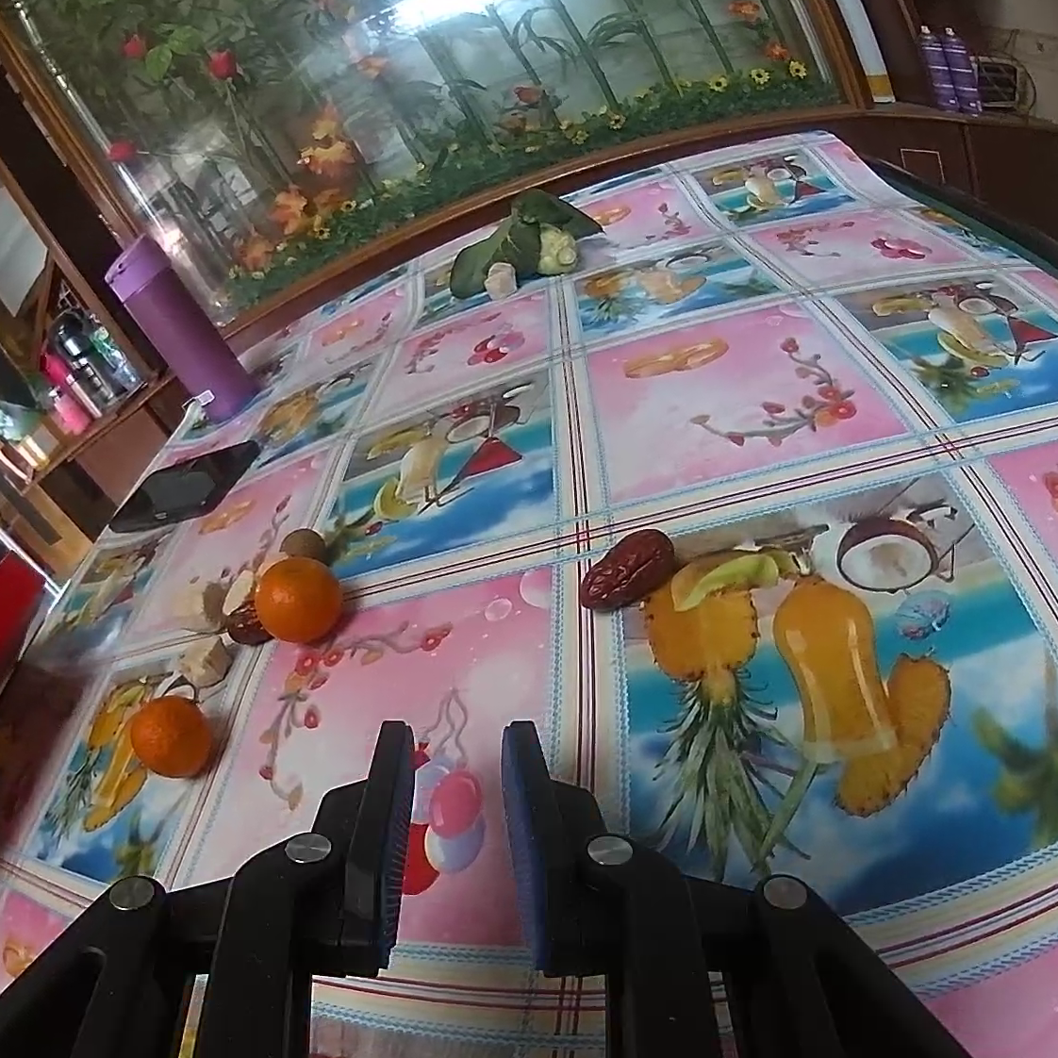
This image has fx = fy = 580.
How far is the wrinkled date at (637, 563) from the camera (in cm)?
17.4
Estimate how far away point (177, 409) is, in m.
1.454
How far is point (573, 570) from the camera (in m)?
0.192
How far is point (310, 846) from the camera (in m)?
0.077
